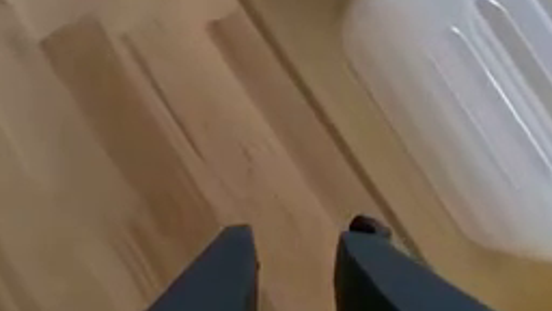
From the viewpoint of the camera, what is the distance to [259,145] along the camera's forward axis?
0.433 metres

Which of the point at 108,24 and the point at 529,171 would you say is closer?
the point at 529,171

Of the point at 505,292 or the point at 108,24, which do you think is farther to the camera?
the point at 108,24

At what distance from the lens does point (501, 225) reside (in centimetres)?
26.0

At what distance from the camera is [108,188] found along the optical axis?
1.342 ft

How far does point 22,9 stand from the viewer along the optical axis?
1.349 feet

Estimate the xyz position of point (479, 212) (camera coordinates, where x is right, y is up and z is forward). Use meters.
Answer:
(0.076, -0.021, 0.268)

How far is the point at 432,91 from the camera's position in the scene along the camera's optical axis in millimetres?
242

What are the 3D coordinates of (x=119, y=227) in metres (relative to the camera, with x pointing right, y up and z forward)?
(-0.092, -0.042, 0.407)

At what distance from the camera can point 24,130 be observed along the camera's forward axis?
0.402m

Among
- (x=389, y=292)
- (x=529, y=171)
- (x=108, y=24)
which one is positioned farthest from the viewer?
(x=108, y=24)

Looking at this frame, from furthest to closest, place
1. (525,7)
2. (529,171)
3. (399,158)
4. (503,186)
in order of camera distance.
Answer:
(399,158), (503,186), (529,171), (525,7)

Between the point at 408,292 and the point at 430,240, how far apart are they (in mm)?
215

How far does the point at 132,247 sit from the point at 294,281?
99 millimetres

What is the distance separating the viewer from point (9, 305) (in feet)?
1.271

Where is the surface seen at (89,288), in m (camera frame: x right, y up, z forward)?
(-0.108, -0.076, 0.399)

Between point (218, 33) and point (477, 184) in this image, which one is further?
point (218, 33)

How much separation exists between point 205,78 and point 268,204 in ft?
0.282

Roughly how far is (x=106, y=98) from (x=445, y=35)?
9.95 inches

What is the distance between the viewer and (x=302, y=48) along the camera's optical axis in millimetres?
290

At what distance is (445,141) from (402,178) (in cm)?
3.9

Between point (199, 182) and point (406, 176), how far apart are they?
164 millimetres

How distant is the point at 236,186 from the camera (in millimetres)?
427
